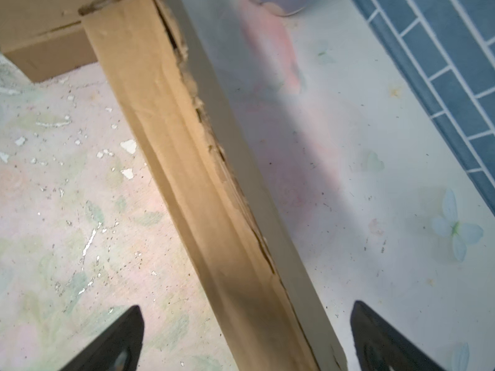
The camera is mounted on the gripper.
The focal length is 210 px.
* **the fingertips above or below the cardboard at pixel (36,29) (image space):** below
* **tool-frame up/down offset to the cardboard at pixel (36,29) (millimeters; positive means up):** +135
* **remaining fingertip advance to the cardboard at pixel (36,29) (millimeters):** 224
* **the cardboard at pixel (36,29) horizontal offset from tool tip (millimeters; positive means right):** -224
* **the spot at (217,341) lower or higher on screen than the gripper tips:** lower
